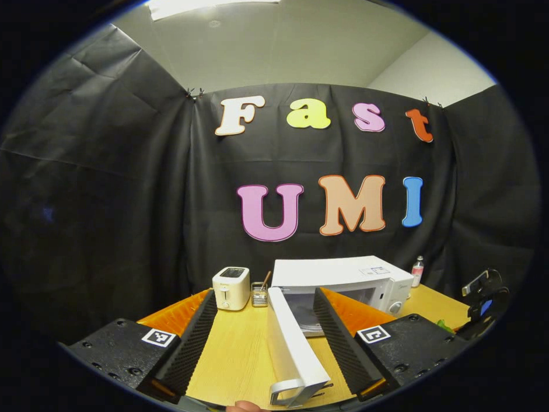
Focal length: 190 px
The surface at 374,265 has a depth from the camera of 521 millimetres.
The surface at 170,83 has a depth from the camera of 677 millimetres.
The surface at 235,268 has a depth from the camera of 762 millimetres.
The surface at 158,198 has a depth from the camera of 688 millimetres.
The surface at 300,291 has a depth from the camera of 412 millimetres.
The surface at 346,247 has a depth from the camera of 826 millimetres.
